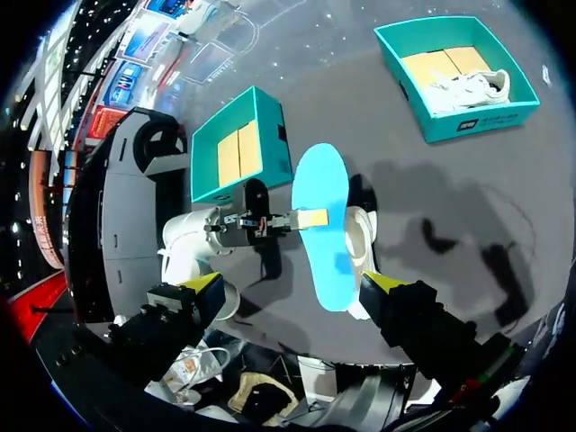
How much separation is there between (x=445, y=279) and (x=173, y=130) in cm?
350.5

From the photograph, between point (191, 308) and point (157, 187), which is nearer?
point (191, 308)

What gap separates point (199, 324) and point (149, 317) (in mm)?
28

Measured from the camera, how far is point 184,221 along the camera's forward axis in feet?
1.14

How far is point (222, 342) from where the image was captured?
3.288ft

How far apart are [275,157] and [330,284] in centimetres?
37.9

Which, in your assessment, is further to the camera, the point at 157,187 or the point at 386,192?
the point at 157,187

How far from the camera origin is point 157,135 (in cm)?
225.2

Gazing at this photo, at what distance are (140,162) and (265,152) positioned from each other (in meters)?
2.55

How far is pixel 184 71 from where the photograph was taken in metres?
3.42

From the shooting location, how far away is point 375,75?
1.406 ft

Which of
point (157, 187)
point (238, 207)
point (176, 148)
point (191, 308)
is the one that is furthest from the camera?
point (176, 148)

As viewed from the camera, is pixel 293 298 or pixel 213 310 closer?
pixel 213 310

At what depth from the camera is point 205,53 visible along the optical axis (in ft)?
10.01

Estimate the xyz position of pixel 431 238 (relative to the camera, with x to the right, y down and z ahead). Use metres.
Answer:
(0.331, 0.073, 0.361)

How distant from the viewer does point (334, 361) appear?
466 mm

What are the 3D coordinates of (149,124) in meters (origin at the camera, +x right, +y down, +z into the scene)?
(-2.134, -1.239, 2.077)

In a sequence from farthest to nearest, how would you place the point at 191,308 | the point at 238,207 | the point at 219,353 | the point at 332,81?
the point at 219,353 → the point at 332,81 → the point at 238,207 → the point at 191,308

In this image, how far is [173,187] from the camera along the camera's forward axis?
2424 millimetres

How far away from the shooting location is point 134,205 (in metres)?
1.85

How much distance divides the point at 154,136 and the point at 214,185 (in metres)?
2.47

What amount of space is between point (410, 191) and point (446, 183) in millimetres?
100

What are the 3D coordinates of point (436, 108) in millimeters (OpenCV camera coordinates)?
(323, -220, 291)
